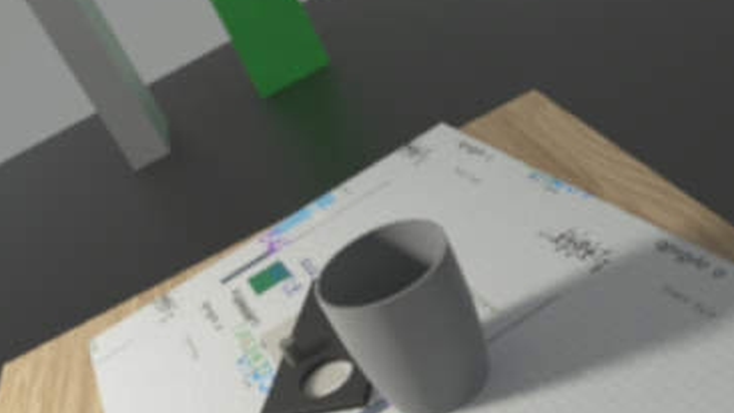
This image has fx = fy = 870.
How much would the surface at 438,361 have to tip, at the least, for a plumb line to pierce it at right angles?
85 deg
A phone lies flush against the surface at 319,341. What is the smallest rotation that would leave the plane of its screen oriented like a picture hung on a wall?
90 deg
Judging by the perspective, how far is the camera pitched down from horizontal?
26 deg
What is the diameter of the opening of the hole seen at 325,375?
4.5 cm
